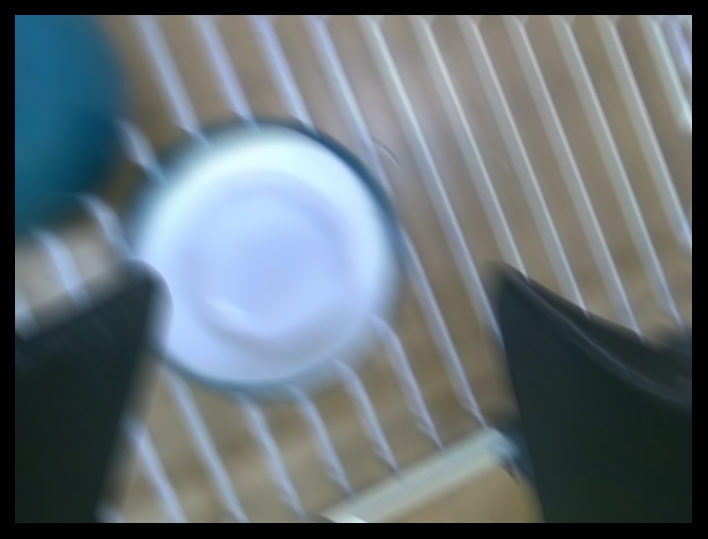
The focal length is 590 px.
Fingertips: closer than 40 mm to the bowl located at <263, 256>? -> No
